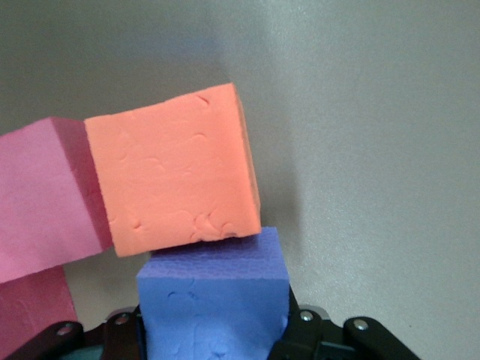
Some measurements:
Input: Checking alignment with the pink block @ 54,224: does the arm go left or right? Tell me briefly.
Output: Aligning the TCP with the pink block @ 54,224 requires a shift to the left.
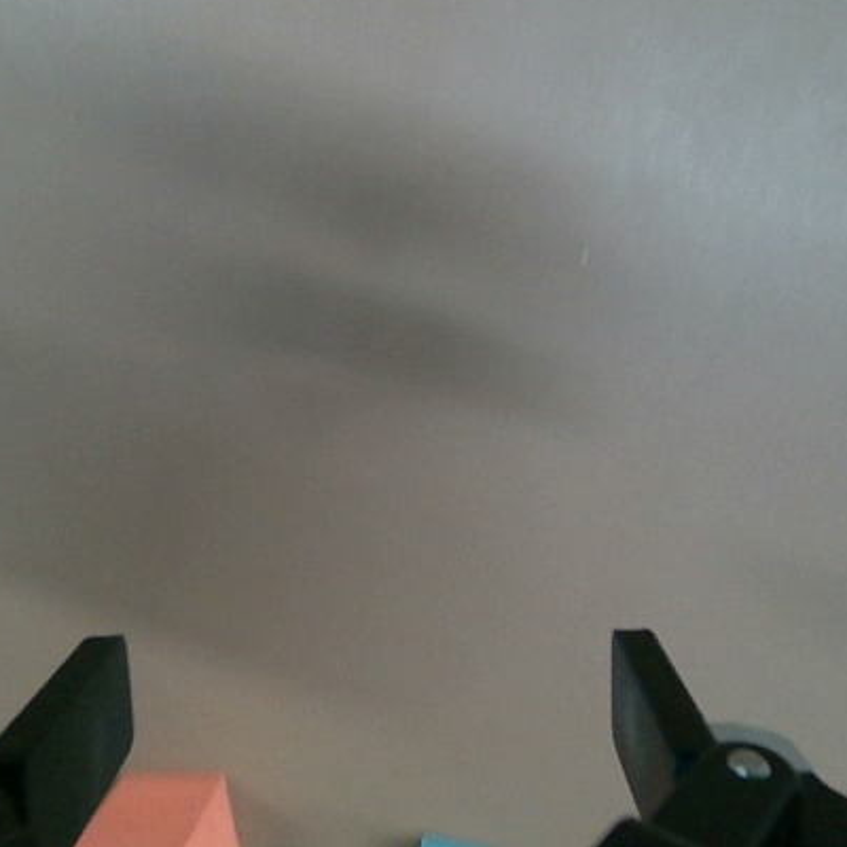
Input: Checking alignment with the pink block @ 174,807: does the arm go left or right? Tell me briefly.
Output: Aligning the TCP with the pink block @ 174,807 requires a shift to the left.
